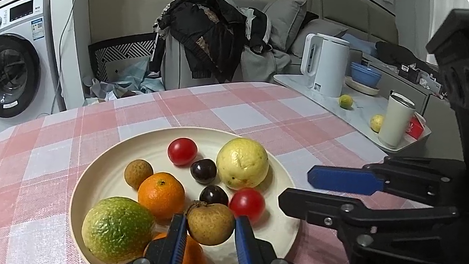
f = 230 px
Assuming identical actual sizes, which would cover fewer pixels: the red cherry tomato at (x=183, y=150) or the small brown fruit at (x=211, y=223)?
the red cherry tomato
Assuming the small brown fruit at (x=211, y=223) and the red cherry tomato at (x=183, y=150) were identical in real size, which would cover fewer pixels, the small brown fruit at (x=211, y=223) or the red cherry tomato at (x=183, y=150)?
the red cherry tomato
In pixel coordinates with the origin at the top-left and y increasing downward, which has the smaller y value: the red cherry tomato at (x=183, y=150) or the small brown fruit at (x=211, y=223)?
the red cherry tomato
